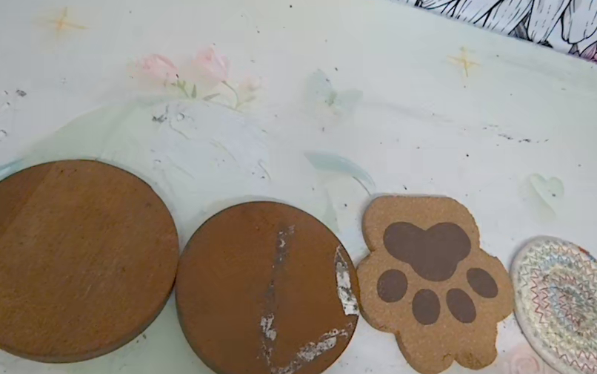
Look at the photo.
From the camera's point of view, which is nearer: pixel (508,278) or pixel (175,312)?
pixel (175,312)

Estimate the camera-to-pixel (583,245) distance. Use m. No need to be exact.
0.39

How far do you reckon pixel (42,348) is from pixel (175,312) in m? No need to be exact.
0.07

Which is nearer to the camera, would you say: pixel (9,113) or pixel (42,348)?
pixel (42,348)

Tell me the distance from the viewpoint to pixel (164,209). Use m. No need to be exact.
0.30

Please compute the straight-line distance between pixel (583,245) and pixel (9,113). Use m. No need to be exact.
0.42

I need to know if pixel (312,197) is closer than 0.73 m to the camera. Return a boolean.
true

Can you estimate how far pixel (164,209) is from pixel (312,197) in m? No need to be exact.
0.10

